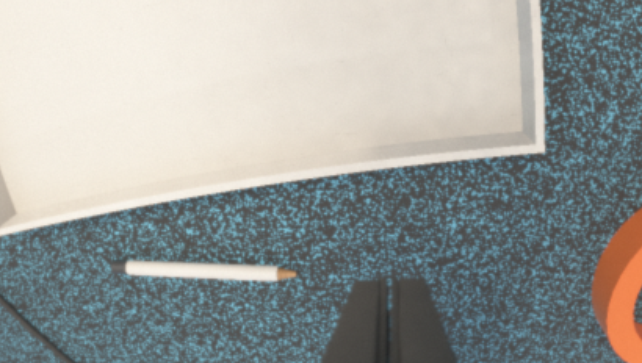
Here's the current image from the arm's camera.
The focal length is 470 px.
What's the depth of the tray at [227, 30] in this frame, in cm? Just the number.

19.8

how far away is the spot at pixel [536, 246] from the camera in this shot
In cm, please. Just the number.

21.7

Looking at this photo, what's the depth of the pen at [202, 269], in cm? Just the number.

23.8

